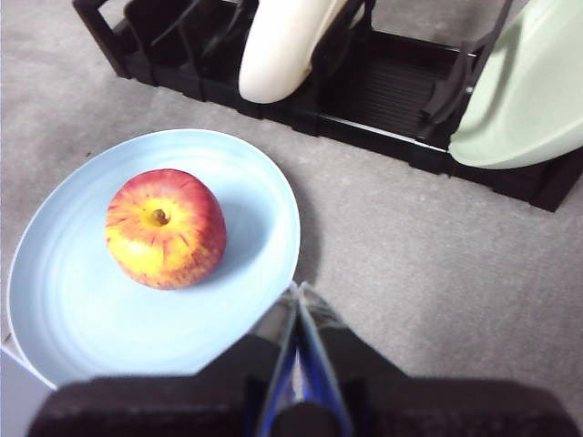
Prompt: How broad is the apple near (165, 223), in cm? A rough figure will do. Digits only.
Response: 7

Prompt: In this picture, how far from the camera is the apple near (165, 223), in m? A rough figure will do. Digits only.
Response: 0.24

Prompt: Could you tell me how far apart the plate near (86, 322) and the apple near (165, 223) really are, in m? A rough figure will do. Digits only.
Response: 0.10

